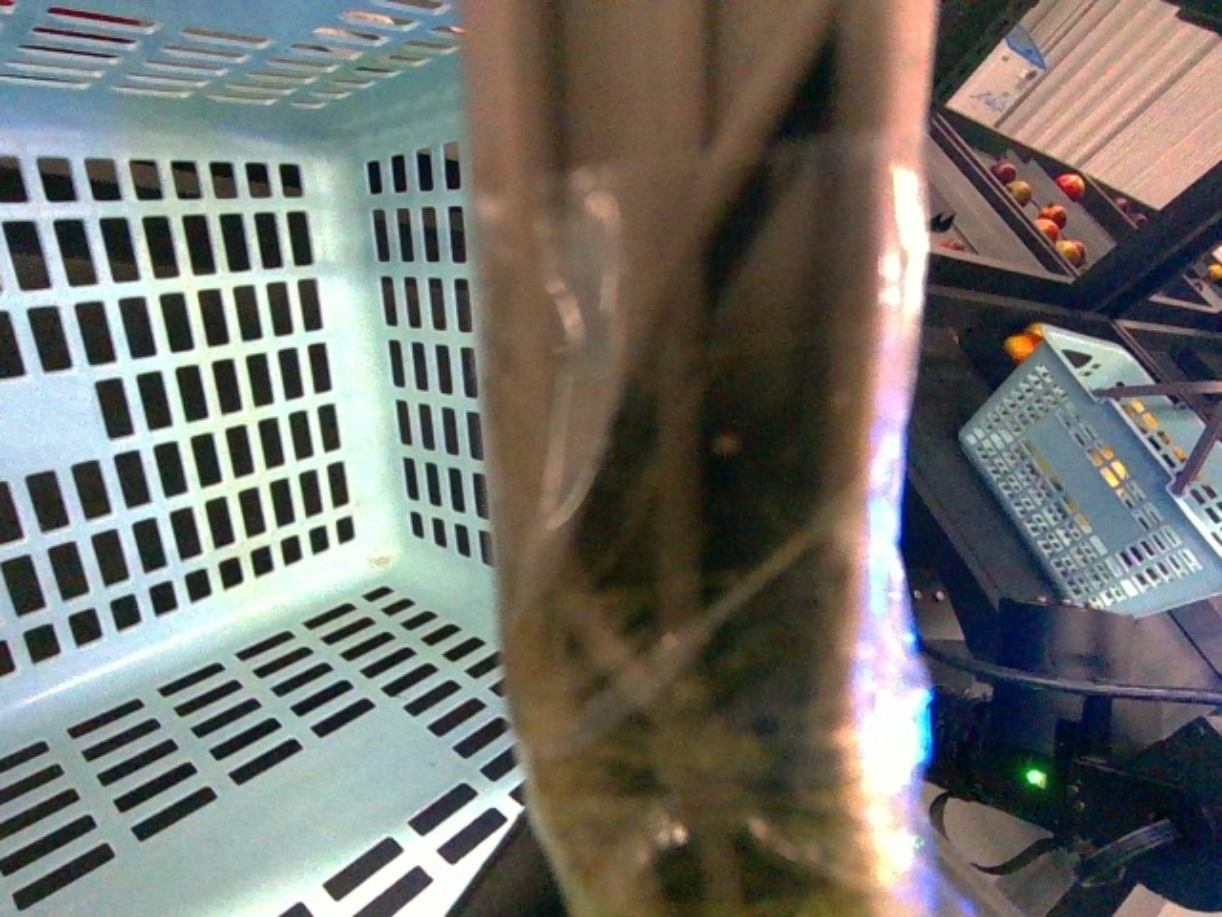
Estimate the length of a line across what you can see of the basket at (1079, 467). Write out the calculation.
Real size ≈ 36.2 cm
Edges: (1030, 357), (1193, 600)
Apparent size = sqrt((1193 - 1030)^2 + (600 - 357)^2) = 293 px
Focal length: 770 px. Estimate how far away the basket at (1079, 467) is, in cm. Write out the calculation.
Depth = focal length * real size / apparent size = 770 * 36.2 / 293 = 95.1 cm
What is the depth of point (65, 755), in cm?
26.9
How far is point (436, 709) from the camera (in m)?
0.295
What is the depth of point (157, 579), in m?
0.304
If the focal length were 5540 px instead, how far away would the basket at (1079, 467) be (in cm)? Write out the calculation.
Depth = focal length * real size / apparent size = 5540 * 36.2 / 293 = 684.5 cm
